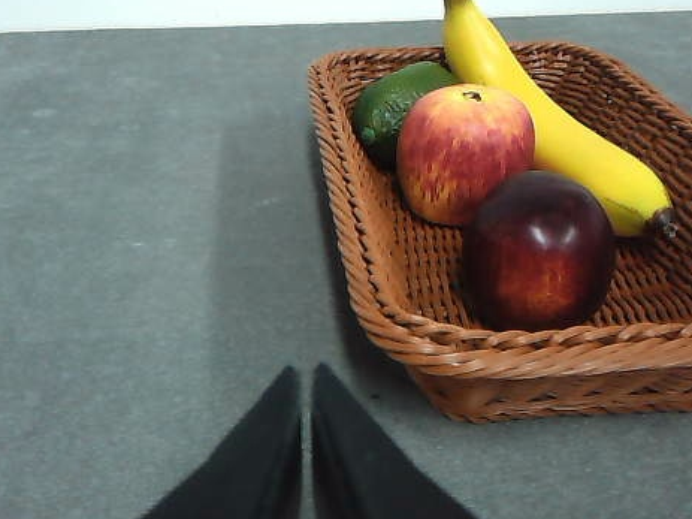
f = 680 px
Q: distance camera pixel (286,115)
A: about 50.4 centimetres
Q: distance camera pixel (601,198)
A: about 33.6 centimetres
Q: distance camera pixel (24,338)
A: about 29.8 centimetres
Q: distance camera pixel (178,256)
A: about 35.3 centimetres
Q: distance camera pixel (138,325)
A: about 30.8 centimetres
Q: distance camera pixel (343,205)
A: about 28.4 centimetres
